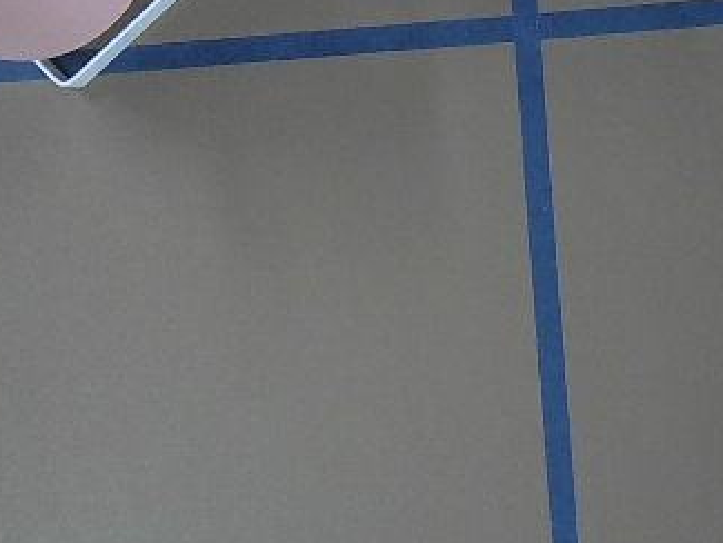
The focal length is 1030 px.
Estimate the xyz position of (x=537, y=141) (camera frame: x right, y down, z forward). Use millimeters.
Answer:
(65, -48, 380)

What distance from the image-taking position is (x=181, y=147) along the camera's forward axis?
1.279 feet

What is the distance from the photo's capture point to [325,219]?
38.9cm

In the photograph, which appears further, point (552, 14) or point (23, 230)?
point (23, 230)

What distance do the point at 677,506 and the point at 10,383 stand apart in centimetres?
25.6

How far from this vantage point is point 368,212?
0.388m

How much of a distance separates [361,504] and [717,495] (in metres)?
0.134

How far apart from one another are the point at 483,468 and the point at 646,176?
126 millimetres

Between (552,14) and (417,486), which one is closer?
(552,14)

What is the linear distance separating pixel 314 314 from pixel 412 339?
3.8 cm

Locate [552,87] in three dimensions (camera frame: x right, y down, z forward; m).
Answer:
(0.071, -0.068, 0.377)

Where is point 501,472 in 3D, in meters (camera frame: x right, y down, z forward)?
(0.053, 0.076, 0.397)

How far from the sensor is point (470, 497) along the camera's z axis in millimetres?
399

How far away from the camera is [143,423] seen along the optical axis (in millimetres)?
404

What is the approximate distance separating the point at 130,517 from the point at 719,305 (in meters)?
0.236

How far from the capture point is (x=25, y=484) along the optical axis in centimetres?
41.1

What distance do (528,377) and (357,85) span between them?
12.7 centimetres

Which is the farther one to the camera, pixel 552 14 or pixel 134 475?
pixel 134 475

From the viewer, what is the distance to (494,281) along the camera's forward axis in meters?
0.387

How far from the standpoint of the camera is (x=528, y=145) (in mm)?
380

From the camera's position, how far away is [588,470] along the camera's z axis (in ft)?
1.293
